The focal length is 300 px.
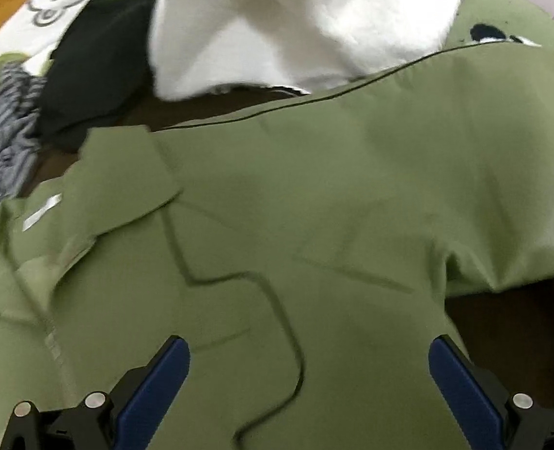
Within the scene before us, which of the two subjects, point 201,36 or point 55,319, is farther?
point 201,36

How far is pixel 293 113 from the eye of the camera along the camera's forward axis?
263 mm

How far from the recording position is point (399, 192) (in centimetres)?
18.4

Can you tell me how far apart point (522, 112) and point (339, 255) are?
0.15 m

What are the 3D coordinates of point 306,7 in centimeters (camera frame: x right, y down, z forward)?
(1.9, -18.3, 20.0)

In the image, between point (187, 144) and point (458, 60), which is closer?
point (458, 60)

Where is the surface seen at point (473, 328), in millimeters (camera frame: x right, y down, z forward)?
(130, 67, 157)

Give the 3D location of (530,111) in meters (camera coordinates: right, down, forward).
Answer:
(0.152, -0.077, 0.124)

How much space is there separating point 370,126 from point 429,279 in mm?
132

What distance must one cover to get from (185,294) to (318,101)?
201 millimetres

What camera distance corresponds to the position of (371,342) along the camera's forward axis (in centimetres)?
14.8

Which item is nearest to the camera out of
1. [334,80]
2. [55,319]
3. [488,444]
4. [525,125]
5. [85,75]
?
[488,444]

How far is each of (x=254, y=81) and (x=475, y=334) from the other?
0.32m

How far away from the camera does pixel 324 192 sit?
20.9cm

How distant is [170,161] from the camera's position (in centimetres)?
25.1

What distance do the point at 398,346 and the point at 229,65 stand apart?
309 mm

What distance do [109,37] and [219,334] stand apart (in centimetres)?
43.3

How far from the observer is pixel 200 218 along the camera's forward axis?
0.719 feet

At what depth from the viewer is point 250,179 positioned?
23.1cm

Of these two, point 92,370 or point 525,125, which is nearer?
point 525,125

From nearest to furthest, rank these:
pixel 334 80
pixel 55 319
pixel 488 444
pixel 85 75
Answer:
1. pixel 488 444
2. pixel 55 319
3. pixel 334 80
4. pixel 85 75

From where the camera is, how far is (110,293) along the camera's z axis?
0.20 metres

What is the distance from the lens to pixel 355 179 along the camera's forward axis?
0.21 m
